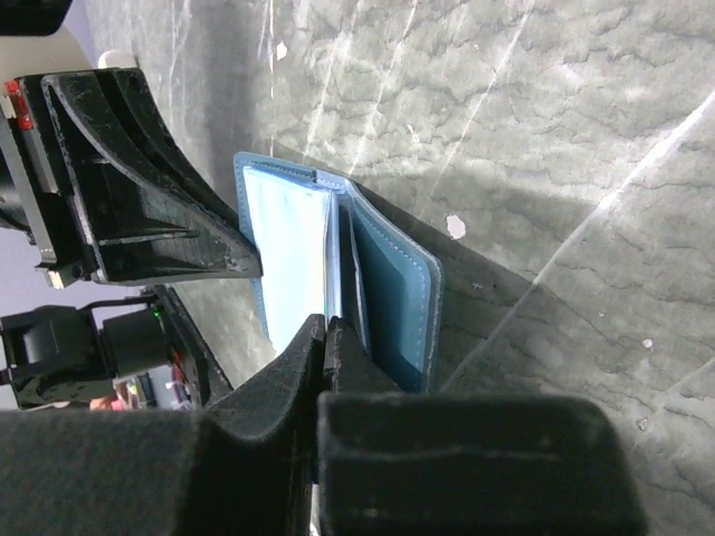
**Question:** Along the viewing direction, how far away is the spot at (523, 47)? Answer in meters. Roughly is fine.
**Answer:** 0.10 m.

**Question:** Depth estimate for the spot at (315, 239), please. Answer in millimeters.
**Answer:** 180 mm.

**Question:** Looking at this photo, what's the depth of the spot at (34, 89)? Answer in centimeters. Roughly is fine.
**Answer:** 20 cm.

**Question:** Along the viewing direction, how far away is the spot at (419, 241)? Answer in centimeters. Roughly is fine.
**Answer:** 15 cm.

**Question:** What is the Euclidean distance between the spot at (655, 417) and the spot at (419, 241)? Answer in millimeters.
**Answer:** 76 mm.

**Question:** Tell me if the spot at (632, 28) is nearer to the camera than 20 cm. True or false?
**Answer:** True.

